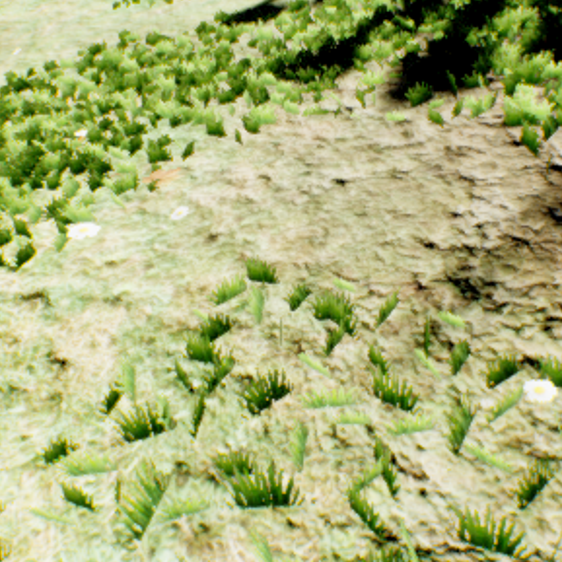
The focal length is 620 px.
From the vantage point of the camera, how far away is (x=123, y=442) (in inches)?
54.4

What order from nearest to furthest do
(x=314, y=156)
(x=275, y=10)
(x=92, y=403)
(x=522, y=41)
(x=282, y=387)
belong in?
(x=282, y=387) → (x=92, y=403) → (x=314, y=156) → (x=522, y=41) → (x=275, y=10)

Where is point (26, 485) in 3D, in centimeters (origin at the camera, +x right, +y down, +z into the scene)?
(-51, 40, 135)

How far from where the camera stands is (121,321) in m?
1.71

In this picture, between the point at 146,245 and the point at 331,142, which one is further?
the point at 331,142

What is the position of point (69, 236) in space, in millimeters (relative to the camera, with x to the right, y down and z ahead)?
(-677, -157, 2015)

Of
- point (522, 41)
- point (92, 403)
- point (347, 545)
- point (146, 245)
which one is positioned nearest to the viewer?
point (347, 545)

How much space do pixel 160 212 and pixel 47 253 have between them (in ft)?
1.25

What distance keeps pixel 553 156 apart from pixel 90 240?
1.53m

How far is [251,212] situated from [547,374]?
107 cm

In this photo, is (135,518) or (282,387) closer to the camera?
(135,518)

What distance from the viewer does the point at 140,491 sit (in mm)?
1178

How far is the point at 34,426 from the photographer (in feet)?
4.85

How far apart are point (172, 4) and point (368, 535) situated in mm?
4206

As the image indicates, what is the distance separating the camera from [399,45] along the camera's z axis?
9.14 feet

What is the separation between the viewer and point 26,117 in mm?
3096

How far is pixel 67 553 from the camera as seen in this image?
1.21 metres

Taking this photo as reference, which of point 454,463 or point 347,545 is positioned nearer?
point 347,545

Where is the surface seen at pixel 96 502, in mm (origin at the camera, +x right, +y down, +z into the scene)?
(-351, 409, 1281)

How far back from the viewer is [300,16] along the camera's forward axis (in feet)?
11.4

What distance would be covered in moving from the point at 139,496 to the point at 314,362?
0.41 m

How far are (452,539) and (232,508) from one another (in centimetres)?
38

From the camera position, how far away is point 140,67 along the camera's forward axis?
3369mm
